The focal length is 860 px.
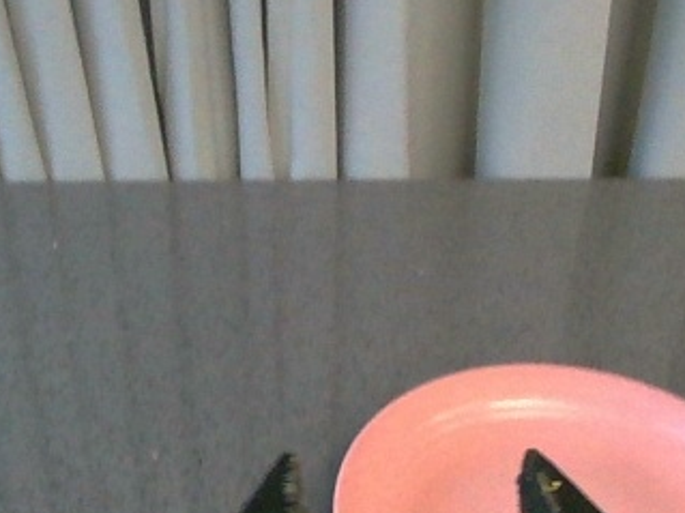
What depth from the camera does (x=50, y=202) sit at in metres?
0.668

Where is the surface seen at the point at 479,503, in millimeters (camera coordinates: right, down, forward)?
(61, 110, 380)

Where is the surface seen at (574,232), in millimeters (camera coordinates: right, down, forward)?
(170, -17, 637)

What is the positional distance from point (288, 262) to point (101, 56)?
0.732ft

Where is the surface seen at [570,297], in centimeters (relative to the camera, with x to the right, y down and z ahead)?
(14.6, 2.7, 55.6)

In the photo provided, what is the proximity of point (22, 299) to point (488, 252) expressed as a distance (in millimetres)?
316

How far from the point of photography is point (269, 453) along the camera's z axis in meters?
0.416

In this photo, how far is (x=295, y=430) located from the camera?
0.433 meters

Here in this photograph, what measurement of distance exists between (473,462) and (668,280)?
0.807 ft

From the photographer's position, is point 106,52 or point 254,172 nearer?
point 106,52

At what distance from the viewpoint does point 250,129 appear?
683mm

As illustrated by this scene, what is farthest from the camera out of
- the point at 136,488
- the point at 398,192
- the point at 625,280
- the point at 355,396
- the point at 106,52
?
the point at 398,192

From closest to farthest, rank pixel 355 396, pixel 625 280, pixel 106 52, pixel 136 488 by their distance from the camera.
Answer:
1. pixel 136 488
2. pixel 355 396
3. pixel 625 280
4. pixel 106 52

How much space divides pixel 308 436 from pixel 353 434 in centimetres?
2.3

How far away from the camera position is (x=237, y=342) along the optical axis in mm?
502

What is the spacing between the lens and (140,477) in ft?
1.314

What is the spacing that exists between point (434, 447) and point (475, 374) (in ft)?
0.149

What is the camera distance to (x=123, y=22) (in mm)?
638

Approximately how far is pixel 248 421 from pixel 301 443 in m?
0.032

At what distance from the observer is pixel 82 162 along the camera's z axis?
0.698 metres

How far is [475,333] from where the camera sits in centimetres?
51.5

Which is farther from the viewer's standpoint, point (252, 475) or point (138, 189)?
point (138, 189)

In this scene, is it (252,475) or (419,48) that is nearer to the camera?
(252,475)
